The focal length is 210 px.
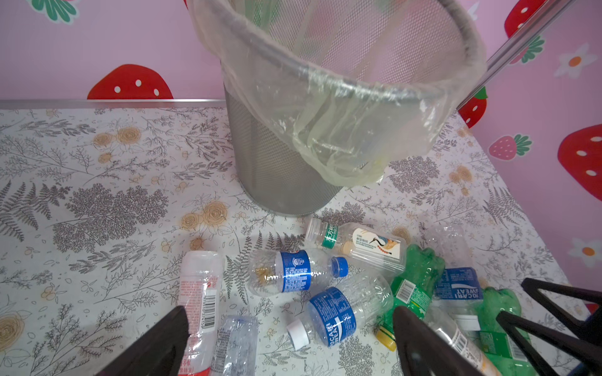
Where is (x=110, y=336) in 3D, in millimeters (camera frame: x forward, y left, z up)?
(279, 241, -172)

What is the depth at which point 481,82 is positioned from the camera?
0.632m

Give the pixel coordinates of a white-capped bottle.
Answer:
(332, 314)

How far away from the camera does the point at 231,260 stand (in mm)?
347

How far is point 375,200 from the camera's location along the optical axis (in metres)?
0.453

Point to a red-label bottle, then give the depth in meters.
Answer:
[198, 293], 0.268 meters

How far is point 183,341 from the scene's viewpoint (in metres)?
0.088

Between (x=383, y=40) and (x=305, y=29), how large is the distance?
11.5 cm

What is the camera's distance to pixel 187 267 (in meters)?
0.275

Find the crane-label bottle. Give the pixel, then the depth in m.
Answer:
(371, 245), 0.339 m

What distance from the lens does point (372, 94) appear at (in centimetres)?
13.7

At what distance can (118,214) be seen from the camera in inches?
13.38

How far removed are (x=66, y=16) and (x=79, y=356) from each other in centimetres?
45.4

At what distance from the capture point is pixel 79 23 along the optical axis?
329 millimetres

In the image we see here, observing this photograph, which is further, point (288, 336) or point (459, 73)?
point (288, 336)

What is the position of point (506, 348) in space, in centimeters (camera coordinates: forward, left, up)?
(32.9, -33.5, -22.0)

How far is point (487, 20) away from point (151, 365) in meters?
0.781

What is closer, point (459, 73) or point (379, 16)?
point (459, 73)

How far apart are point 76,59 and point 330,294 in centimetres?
56.4

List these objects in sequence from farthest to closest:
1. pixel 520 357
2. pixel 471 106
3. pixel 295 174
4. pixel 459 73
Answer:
pixel 471 106 → pixel 520 357 → pixel 295 174 → pixel 459 73
